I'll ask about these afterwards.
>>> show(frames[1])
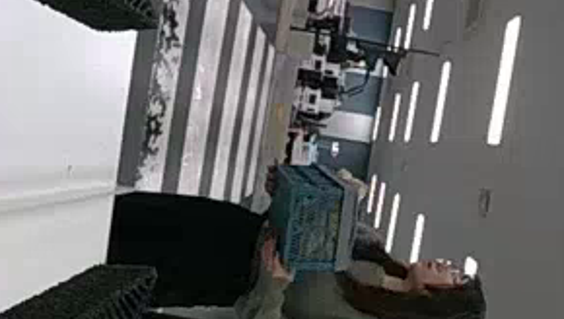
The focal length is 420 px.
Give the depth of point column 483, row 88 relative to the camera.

4.64 m from the camera.

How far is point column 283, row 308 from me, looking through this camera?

That's 1.15 m.

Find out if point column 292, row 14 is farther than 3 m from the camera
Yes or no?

Yes.

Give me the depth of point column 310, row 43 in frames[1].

Roughly 6.77 m.

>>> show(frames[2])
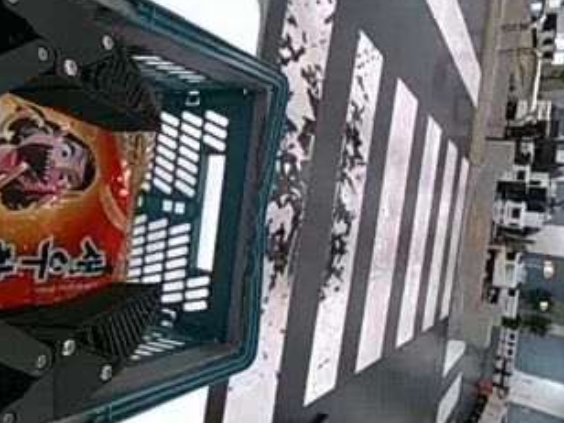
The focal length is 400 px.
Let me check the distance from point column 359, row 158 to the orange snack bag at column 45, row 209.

My estimate is 2.41 m.

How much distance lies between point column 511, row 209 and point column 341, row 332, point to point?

The distance is about 6.77 m.

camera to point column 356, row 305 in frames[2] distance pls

2.78 m, roughly.

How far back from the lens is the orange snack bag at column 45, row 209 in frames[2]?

I'd say 0.26 m.

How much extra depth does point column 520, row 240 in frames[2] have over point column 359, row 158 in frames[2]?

6.18 m, approximately.

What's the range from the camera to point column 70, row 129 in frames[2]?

0.26 m from the camera.

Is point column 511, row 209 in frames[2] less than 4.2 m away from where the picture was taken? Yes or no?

No.

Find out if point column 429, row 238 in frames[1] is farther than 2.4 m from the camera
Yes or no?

Yes.

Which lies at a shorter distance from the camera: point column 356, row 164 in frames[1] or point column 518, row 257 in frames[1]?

Should be point column 518, row 257 in frames[1].

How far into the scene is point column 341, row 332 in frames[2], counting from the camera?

Approximately 2.64 m.

